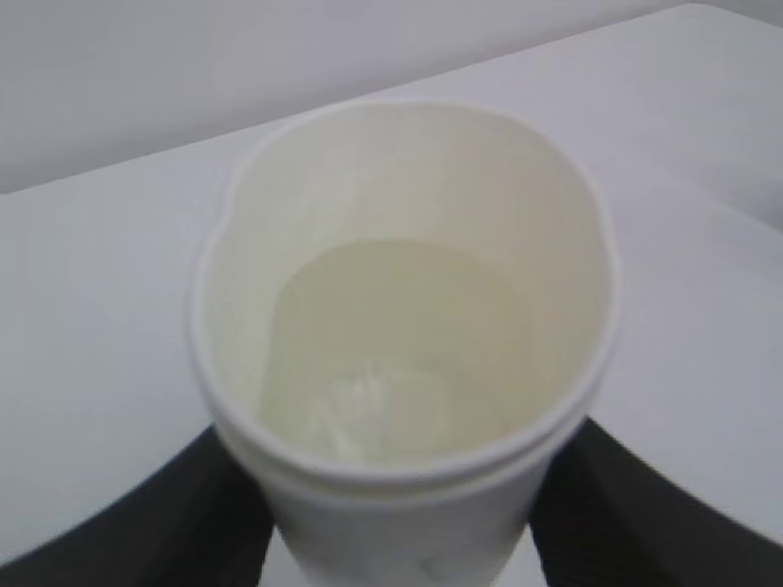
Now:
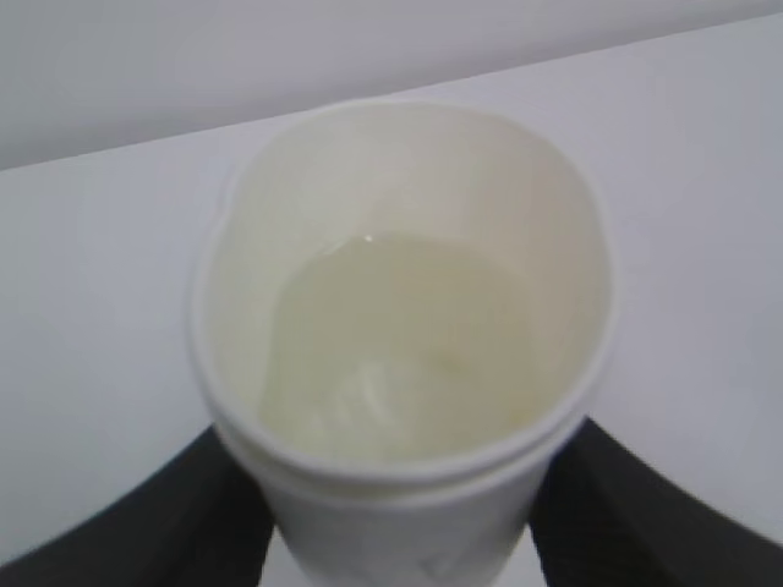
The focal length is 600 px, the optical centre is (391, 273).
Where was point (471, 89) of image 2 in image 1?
[218, 146]
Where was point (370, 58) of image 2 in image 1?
[97, 122]
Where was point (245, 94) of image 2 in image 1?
out of view
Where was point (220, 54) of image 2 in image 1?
out of view
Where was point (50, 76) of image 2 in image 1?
out of view
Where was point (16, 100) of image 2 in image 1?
out of view
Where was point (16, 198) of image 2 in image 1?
out of view
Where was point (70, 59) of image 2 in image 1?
out of view
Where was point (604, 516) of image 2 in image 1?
on the gripper
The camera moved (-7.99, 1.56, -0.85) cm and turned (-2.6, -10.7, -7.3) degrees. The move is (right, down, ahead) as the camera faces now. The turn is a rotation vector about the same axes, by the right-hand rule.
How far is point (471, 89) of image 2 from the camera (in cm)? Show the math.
Match in image 1: (218, 146)
Lens distortion: small
With the camera's turn undone = (218, 146) rotated by (2.6, 10.7, 7.3) degrees = (352, 108)
Parallax in x = 352 − 471 = -119 px
Pixels from centre = 352 − 391 = -39 px
Depth = (focal length × move right − pixels from centre × move ahead) / parallax = (600 × (-7.99) − (-39) × (-0.85)) / (-119) = (-4794 − 33.15) / (-119) = -4827.15 / (-119) = 40.6 cm
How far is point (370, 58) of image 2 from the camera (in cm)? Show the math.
Match in image 1: (97, 122)
Lens distortion: small
With the camera's turn undone = (97, 122) rotated by (2.6, 10.7, 7.3) degrees = (244, 76)
Parallax in x = 244 − 370 = -126 px
Pixels from centre = 244 − 391 = -147 px
Depth = (focal length × move right − pixels from centre × move ahead) / parallax = (600 × (-7.99) − (-147) × (-0.85)) / (-126) = (-4794 − 124.95) / (-126) = -4918.95 / (-126) = 39.0 cm
